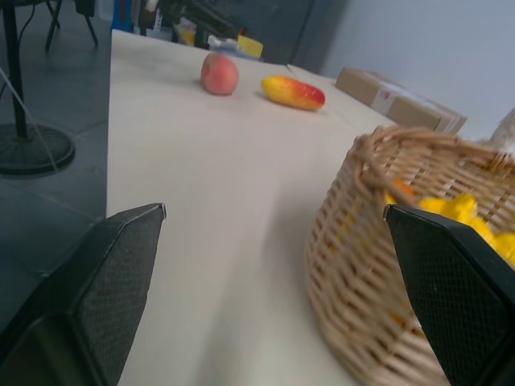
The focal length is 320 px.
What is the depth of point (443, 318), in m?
0.072
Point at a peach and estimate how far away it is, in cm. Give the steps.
Pixel: (219, 75)
Edges: (220, 53), (220, 94)
Apparent size = 94 - 53 = 41 px
True size: about 5.6 cm
Distance = focal length * true size / apparent size = 320 * 5.6 / 41 = 43.7 cm
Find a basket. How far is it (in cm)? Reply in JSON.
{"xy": [371, 329], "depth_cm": 16.3}
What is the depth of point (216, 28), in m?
0.441
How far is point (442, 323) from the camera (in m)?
0.072
